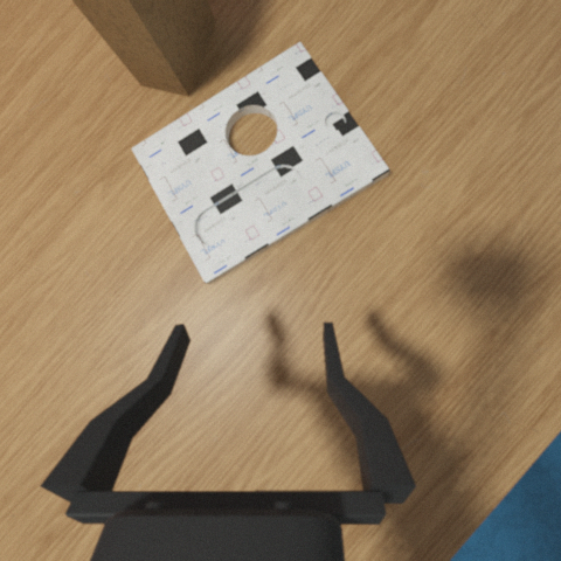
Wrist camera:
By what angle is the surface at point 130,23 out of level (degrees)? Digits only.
90
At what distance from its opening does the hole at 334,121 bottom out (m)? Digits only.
0.003
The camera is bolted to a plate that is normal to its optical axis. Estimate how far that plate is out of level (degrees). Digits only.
10
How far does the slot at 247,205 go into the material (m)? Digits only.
0.004
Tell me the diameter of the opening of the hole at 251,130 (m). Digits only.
0.040
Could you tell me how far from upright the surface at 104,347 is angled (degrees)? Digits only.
90
